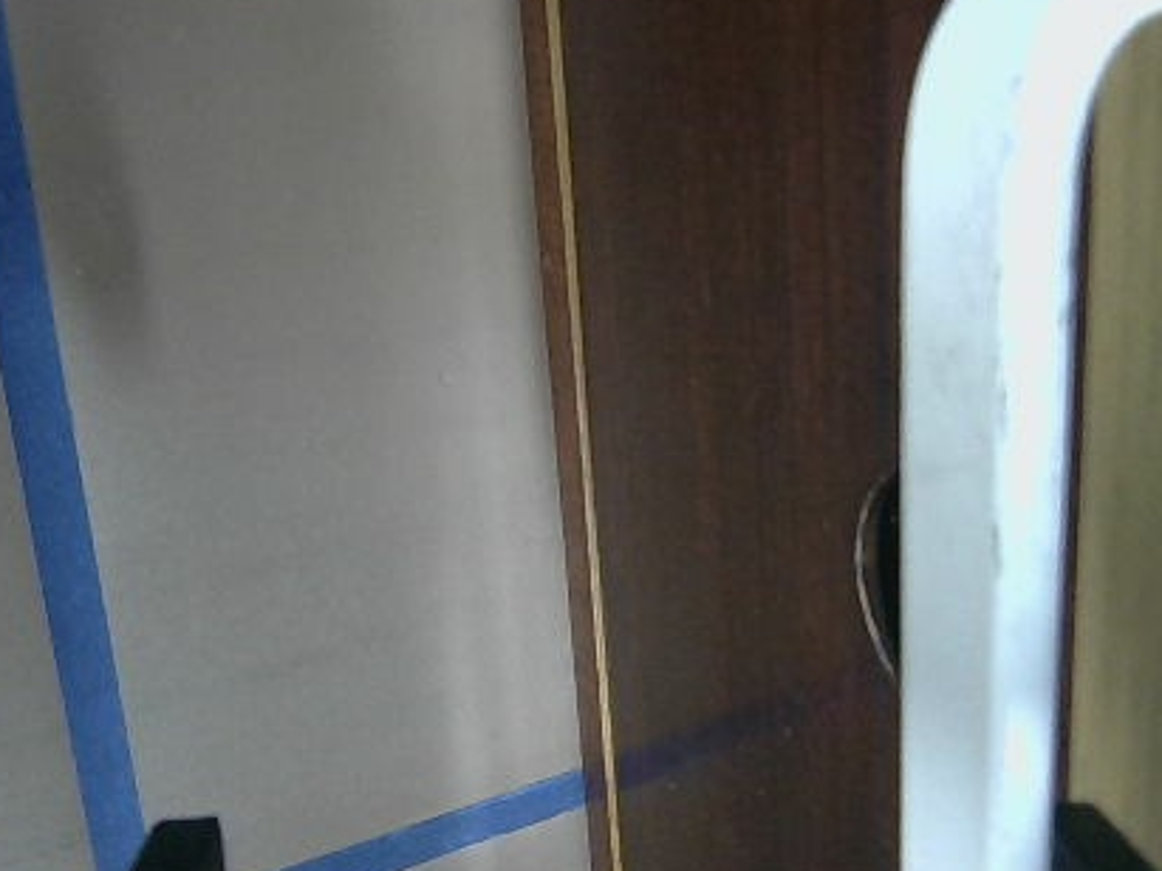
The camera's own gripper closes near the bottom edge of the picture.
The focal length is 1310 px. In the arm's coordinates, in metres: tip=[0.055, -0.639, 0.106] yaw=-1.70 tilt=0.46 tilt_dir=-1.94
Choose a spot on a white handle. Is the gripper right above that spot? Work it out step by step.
White handle: pixel (1030, 26)
Where the gripper would land: (333, 553)
Gap right in the picture ≈ 0.009 m
Gap up in the picture ≈ 0.095 m
Picture right, in the arm's axes = (cos(yaw), sin(yaw)) = (cos(-1.70), sin(-1.70)) = (-0.129, -0.992)
Picture up, in the arm's axes = (-sin(yaw), cos(yaw)) = (0.992, -0.129)
Move = gap right × picture right + gap up × picture up = 0.009 × (-0.129, -0.992) + 0.095 × (0.992, -0.129) = (0.093, -0.021) m
Goal = tip + move = (0.055, -0.639) + (0.093, -0.021) = (0.148, -0.660) m
Length of the move = √(0.093² + (-0.021)²) = 0.095 m
Lined up (within 0.02 m)? 0.095 ≥ 0.02, so no
